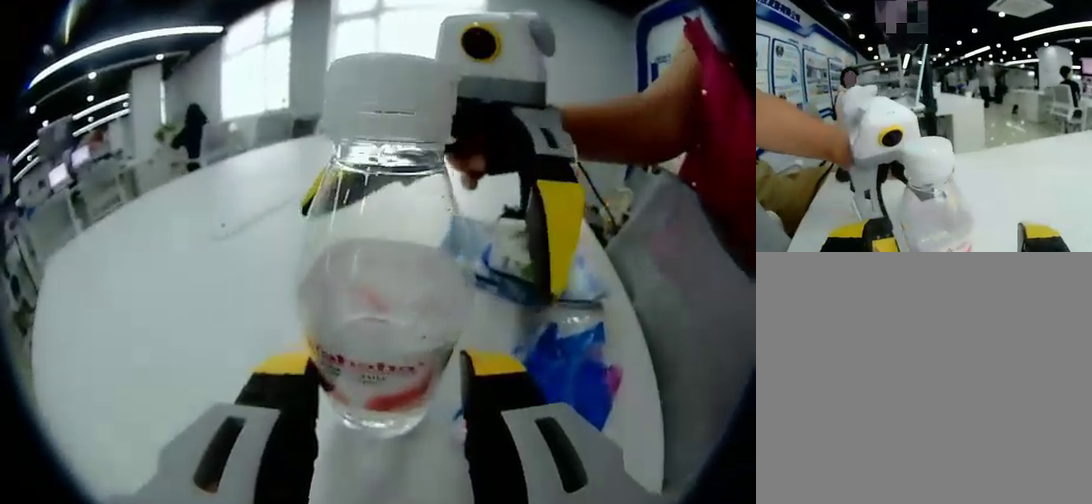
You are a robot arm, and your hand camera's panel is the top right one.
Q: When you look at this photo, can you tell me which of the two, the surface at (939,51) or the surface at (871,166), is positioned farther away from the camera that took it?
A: The surface at (939,51)
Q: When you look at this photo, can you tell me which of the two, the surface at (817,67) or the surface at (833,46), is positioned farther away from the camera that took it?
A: The surface at (833,46)
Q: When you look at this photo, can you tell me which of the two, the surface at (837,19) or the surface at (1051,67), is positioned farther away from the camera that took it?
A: The surface at (1051,67)
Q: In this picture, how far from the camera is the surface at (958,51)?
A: 473cm
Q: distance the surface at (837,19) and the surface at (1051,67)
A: 563cm
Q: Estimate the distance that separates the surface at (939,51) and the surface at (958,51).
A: 57cm
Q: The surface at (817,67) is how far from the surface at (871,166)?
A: 312cm
